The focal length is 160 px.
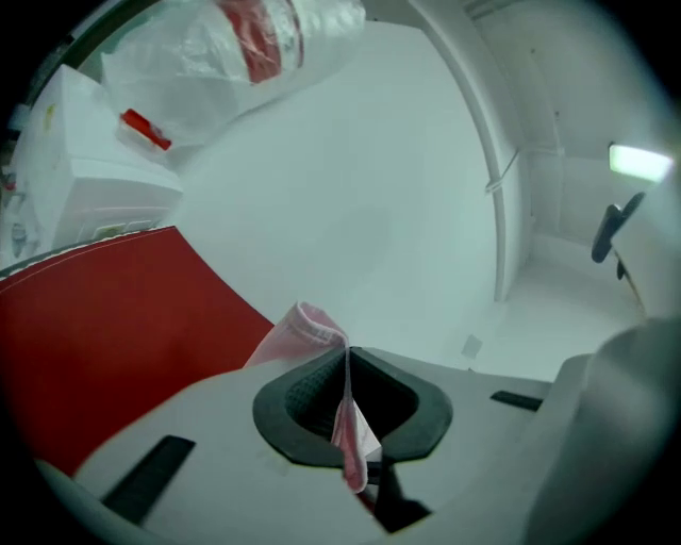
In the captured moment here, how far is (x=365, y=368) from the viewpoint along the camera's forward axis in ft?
0.28

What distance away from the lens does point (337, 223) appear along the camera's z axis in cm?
44.4

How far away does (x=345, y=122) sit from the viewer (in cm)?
36.1

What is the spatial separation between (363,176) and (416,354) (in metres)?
0.99

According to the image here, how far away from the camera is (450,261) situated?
721 millimetres

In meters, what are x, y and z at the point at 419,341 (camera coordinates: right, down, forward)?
(0.428, 0.414, 0.826)

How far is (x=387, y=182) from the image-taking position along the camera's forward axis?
1.531 ft

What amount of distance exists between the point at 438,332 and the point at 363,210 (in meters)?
0.91

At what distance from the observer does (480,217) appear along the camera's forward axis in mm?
753

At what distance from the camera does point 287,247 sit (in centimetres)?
40.8

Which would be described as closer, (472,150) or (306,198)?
(306,198)

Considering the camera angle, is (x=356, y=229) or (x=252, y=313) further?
(x=356, y=229)

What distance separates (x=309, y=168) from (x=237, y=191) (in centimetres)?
18.5

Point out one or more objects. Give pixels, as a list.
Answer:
- cuff (309, 324)

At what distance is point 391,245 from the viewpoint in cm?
54.1

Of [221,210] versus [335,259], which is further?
[335,259]

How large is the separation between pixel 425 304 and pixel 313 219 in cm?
65.1

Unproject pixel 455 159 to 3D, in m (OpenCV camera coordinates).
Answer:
(0.502, -0.498, 0.557)
